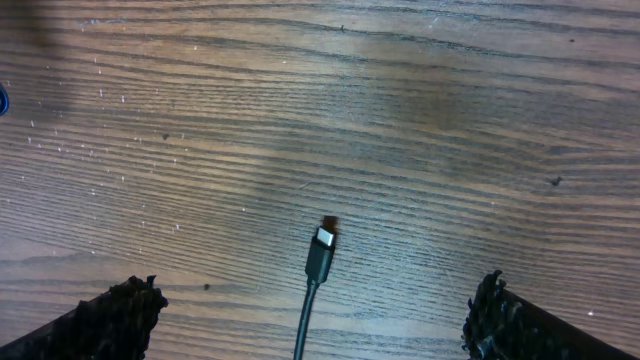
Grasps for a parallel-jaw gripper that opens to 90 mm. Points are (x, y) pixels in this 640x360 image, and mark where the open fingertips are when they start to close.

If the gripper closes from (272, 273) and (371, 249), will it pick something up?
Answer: No

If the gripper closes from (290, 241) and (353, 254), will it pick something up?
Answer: Yes

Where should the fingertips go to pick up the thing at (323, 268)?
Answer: [[270, 246], [366, 287]]

